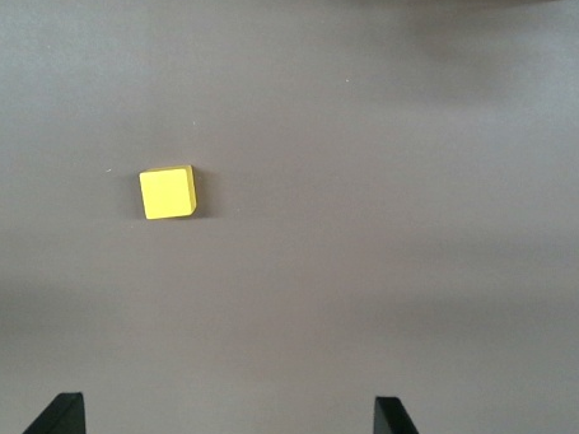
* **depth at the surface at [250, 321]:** 59.1 centimeters.
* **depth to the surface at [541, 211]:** 57.4 centimeters.
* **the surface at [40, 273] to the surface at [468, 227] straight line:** 50.7 centimeters.
